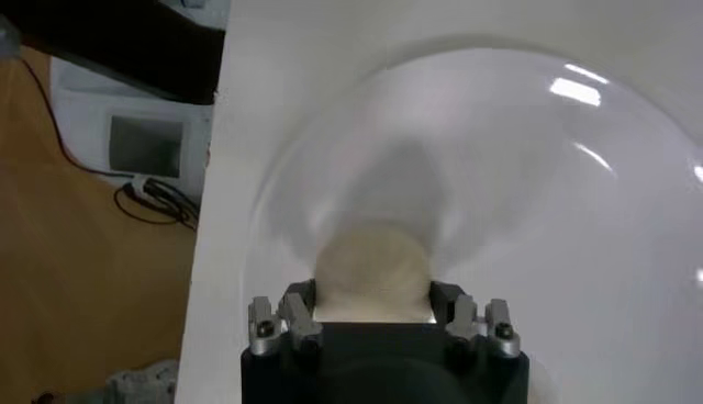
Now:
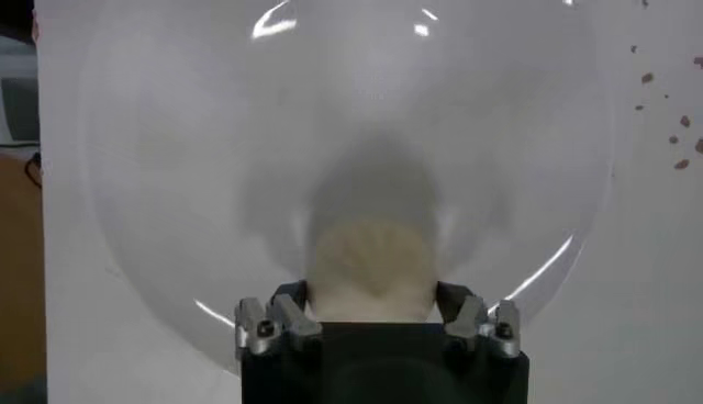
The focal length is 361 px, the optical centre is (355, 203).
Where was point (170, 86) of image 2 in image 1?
[319, 227]
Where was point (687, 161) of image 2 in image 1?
out of view
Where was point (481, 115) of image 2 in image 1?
[608, 290]
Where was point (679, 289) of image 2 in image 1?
out of view
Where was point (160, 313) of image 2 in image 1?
out of view
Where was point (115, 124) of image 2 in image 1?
[268, 258]
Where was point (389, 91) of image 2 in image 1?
[519, 255]
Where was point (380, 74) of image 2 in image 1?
[513, 237]
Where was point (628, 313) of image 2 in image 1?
out of view
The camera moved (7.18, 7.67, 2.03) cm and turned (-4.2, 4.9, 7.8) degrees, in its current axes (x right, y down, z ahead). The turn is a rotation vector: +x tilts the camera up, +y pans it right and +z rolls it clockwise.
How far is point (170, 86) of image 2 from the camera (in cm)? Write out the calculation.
In image 1: (319, 227)
Lens distortion: small
Corrected for the turn = (319, 227) rotated by (4.2, -4.9, -7.8) degrees = (290, 208)
Disparity in y = 208 - 86 = 122 px
Pixels from centre = 208 - 203 = 5 px
Depth = (focal length × move down - pixels from centre × move ahead) / disparity = (361 × 7.67 - 5 × 2.03) / 122 = (2768.87 - 10.15) / 122 = 2758.72 / 122 = 22.6 cm
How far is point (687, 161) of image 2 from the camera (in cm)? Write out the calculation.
In image 1: out of view, so can't triangulate
Estimated depth ≈ 24.8 cm
